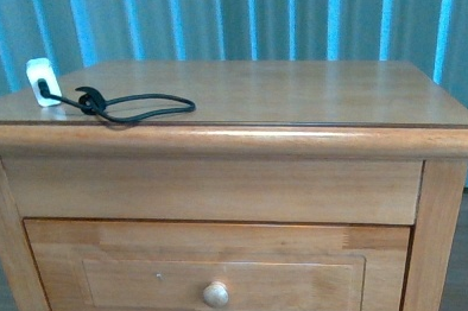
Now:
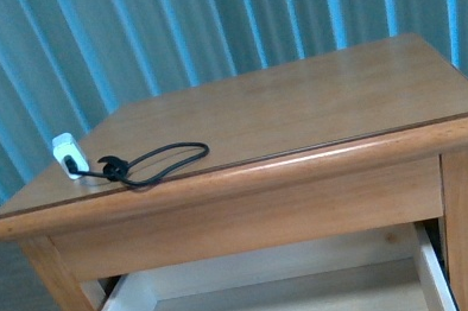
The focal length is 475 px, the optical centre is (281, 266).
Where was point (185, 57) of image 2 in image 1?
[177, 42]
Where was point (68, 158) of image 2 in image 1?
[42, 81]
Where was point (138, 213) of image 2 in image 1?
[106, 152]
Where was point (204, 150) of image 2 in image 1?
[190, 106]
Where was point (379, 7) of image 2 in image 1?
[374, 43]
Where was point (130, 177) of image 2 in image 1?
[106, 113]
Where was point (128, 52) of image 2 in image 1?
[119, 23]
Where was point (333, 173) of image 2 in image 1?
[317, 155]
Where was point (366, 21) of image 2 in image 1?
[359, 53]
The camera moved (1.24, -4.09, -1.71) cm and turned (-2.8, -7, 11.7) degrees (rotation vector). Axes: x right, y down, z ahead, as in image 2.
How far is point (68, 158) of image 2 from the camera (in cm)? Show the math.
In image 1: (42, 81)
Lens distortion: small
Corrected for the turn = (42, 81) rotated by (2.8, 7, -11.7) degrees = (74, 110)
Disparity in y = 110 − 158 = -48 px
Pixels from centre = 110 − 266 = -156 px
Depth = (focal length × move down − pixels from centre × move ahead) / disparity = (475 × (-4.09) − (-156) × (-1.71)) / (-48) = (-1942.75 − 266.76) / (-48) = -2209.51 / (-48) = 46.0 cm
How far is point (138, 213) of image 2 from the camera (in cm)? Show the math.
In image 1: (106, 152)
Lens distortion: small
Corrected for the turn = (106, 152) rotated by (2.8, 7, -11.7) degrees = (147, 163)
Disparity in y = 163 − 213 = -50 px
Pixels from centre = 163 − 266 = -103 px
Depth = (focal length × move down − pixels from centre × move ahead) / disparity = (475 × (-4.09) − (-103) × (-1.71)) / (-50) = (-1942.75 − 176.13) / (-50) = -2118.88 / (-50) = 42.4 cm
